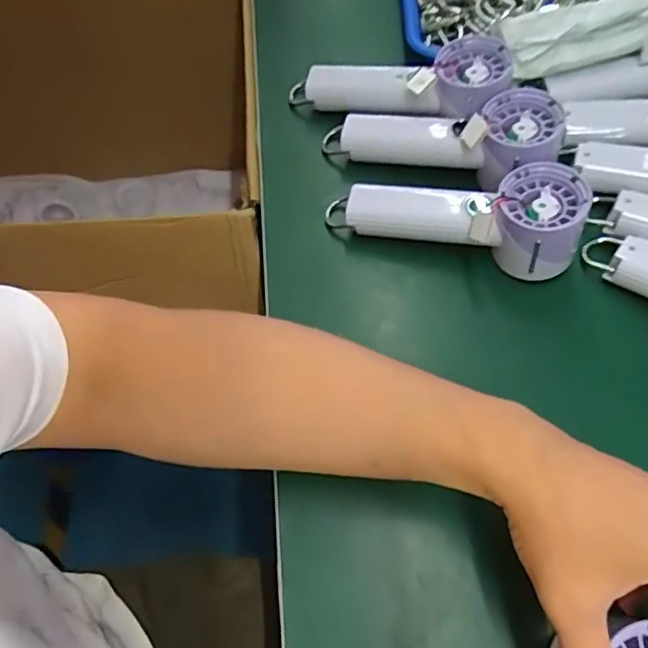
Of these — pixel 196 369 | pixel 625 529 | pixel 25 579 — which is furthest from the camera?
pixel 25 579

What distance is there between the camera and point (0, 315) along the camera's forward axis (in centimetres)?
27.5

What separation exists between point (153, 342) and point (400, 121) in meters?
0.297

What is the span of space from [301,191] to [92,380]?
27.9 centimetres

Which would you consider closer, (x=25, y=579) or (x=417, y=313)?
(x=25, y=579)

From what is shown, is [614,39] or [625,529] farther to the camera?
[614,39]

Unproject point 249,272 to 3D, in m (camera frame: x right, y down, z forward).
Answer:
(-0.070, -0.047, 0.535)

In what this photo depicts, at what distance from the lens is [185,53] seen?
0.924 metres

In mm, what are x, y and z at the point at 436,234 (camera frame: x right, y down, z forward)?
(89, -70, 435)

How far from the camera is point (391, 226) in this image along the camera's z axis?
44.0 centimetres

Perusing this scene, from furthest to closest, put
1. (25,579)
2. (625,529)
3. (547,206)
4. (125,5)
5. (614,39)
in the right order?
1. (125,5)
2. (614,39)
3. (547,206)
4. (25,579)
5. (625,529)

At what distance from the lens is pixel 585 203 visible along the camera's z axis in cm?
38.2

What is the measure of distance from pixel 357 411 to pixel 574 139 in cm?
33.2

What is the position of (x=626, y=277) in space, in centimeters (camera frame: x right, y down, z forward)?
(22.7, -3.5, 40.8)

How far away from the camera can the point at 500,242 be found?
40.3 cm

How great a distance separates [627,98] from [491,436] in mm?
382

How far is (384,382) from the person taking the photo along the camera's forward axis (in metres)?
0.291

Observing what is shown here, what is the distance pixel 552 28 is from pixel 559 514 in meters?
0.420

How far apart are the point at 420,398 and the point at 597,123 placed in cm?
33.4

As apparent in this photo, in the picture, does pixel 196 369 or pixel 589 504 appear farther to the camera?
pixel 196 369

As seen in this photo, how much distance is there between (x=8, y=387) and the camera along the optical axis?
260 millimetres

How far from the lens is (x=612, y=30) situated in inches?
18.84

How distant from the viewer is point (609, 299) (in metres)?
0.420
